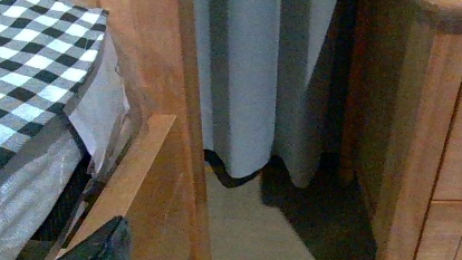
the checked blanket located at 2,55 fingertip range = 24 cm
